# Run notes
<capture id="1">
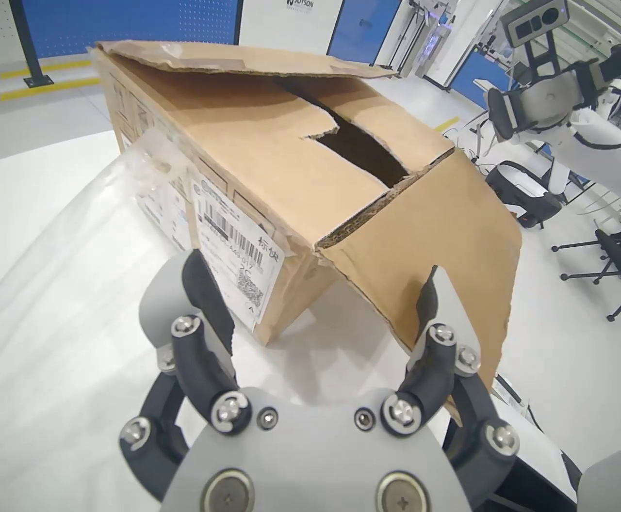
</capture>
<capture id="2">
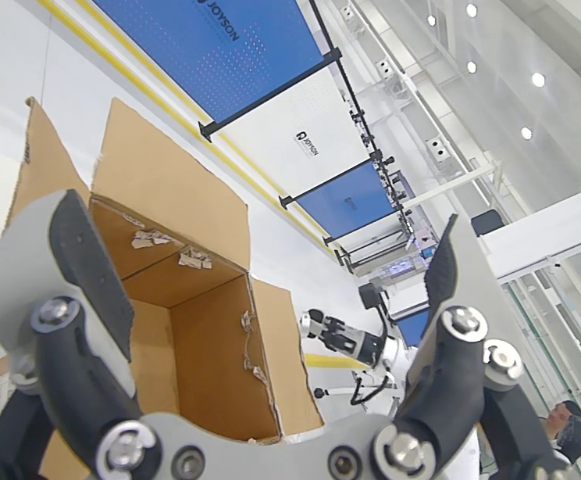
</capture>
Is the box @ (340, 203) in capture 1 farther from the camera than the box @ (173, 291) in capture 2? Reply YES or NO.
NO.
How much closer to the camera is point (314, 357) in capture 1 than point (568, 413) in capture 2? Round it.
94 inches.
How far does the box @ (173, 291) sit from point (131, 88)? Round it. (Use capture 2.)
Approx. 74 inches.
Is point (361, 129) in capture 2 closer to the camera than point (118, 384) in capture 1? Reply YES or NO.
NO.
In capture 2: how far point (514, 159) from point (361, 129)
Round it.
Approx. 262 inches.
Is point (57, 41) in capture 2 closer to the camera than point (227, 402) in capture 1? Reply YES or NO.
NO.
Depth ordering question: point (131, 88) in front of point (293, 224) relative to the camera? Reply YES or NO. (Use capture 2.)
YES.
